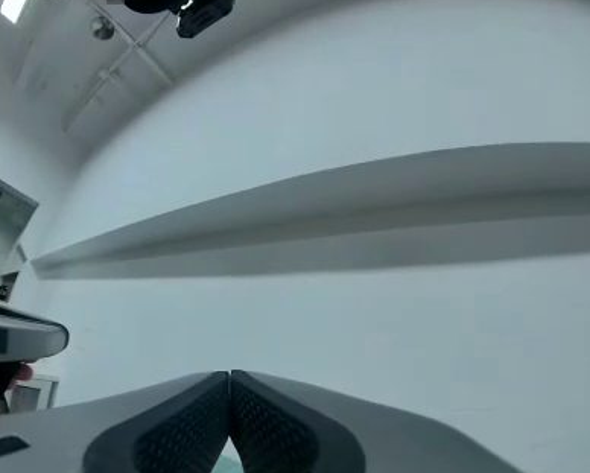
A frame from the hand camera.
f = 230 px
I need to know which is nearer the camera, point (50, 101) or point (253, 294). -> Point (253, 294).
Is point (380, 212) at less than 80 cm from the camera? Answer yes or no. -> Yes.
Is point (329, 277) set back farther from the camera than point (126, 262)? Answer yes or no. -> No.
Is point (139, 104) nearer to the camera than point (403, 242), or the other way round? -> Point (403, 242).
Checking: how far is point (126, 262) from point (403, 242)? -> About 107.2 cm.
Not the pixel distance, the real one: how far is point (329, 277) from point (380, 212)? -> About 20.6 cm.
